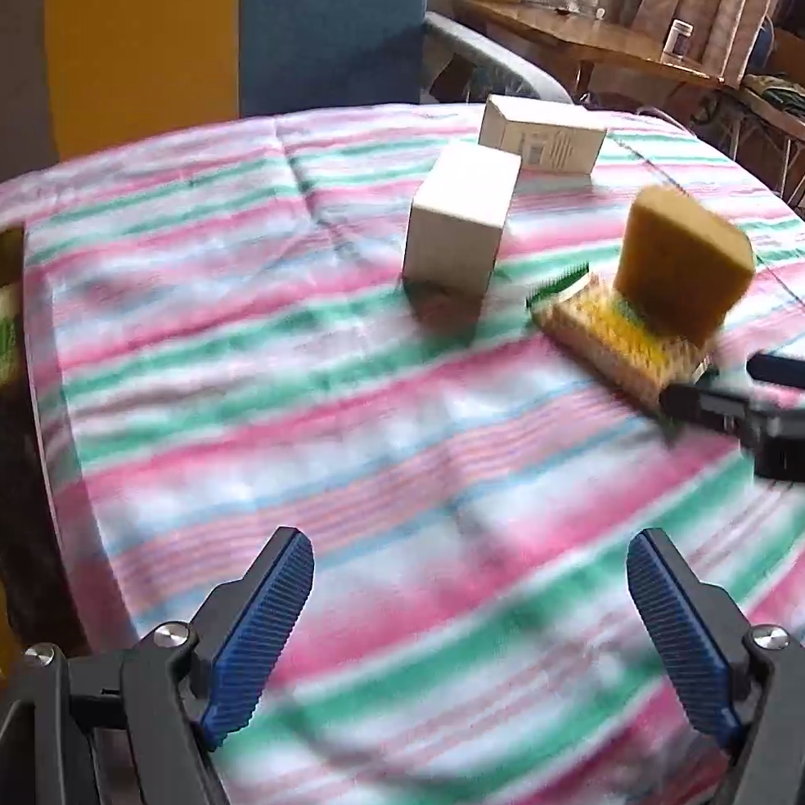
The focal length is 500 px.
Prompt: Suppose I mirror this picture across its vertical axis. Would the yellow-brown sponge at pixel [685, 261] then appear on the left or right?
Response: left

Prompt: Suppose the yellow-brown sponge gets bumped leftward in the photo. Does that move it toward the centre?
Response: yes

